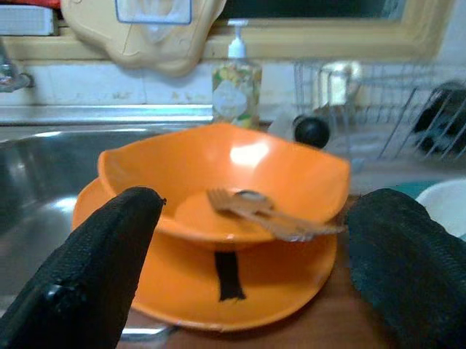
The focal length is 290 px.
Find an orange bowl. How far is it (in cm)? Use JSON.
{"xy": [183, 163], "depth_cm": 30.5}
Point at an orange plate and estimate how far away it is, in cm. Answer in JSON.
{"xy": [173, 287], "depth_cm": 19.5}
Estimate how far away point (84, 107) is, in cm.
59.6
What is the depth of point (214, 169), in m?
0.32
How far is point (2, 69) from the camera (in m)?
0.53
